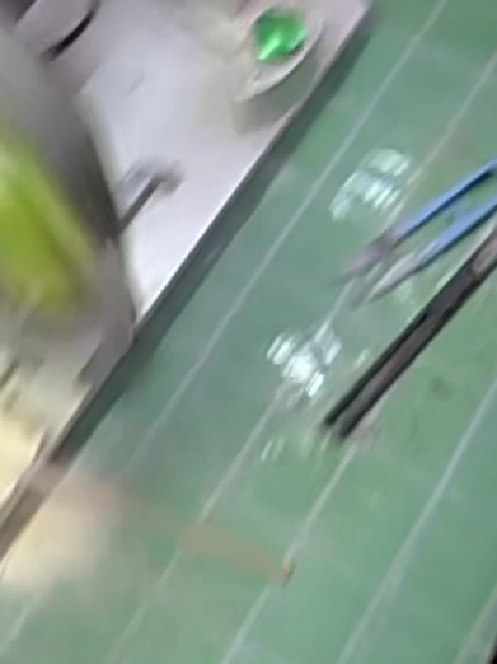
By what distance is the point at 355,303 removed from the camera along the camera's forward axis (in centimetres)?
44.6

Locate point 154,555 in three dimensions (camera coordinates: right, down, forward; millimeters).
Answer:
(-37, 88, 392)

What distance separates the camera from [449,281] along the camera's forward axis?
17.45 inches

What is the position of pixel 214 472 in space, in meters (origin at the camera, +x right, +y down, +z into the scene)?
(-0.014, 0.058, 0.411)

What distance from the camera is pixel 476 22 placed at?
49.6cm

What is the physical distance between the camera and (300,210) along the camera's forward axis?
0.468 m

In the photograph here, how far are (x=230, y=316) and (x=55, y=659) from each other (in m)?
0.162

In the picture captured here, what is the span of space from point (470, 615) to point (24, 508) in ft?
0.592

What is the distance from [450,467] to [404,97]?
18.7 cm

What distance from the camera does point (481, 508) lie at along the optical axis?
0.404m

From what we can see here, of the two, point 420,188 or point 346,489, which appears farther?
point 420,188

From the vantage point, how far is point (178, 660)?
384 millimetres

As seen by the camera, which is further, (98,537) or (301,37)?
(301,37)

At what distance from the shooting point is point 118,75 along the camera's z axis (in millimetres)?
481

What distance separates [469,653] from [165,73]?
0.293 metres

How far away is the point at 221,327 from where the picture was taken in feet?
1.453

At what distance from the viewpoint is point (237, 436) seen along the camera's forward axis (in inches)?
16.55

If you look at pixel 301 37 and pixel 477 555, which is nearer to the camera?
pixel 477 555

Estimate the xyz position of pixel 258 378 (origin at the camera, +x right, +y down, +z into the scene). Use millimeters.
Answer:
(4, 20, 433)

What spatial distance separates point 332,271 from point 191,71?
118mm

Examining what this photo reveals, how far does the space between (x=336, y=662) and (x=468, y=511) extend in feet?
0.265
